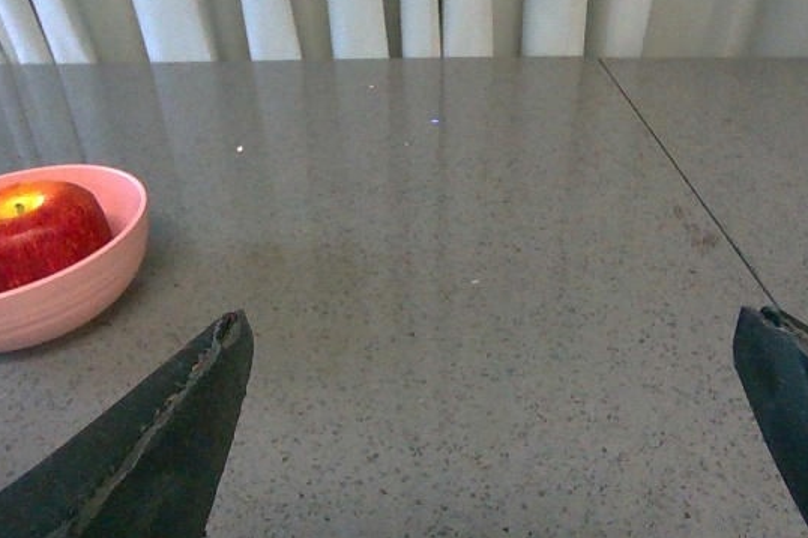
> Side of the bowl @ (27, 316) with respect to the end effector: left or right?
left
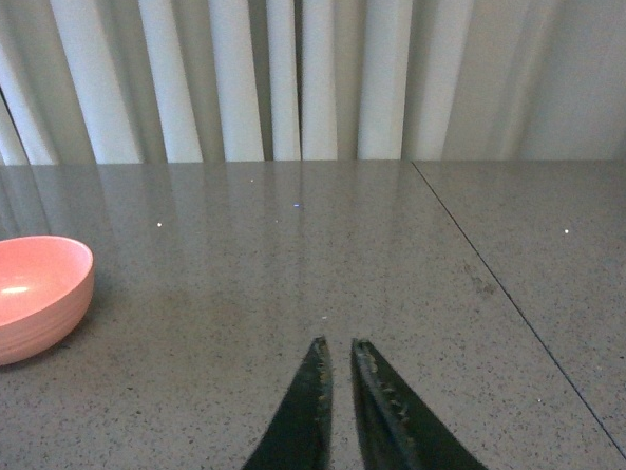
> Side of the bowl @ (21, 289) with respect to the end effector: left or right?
left
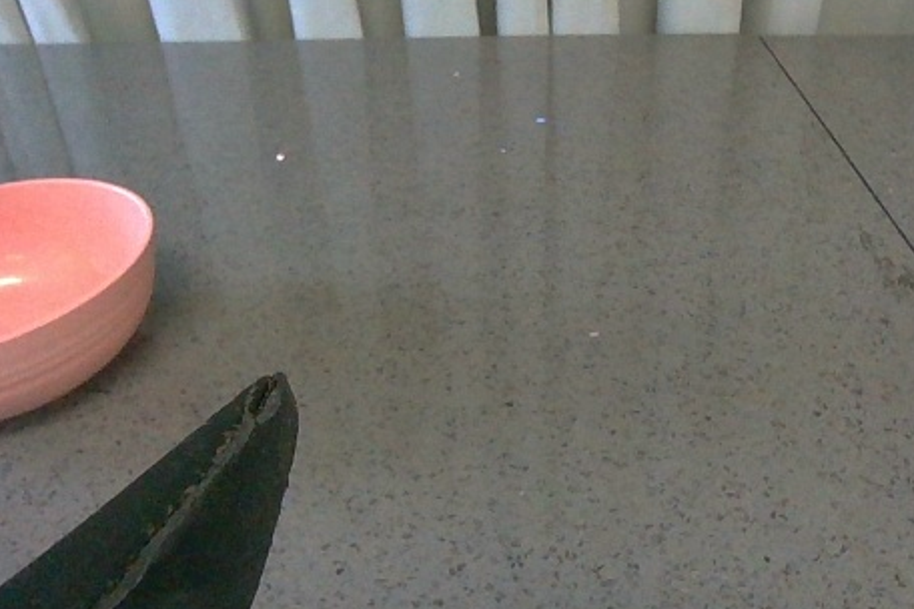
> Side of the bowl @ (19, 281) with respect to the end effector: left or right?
left
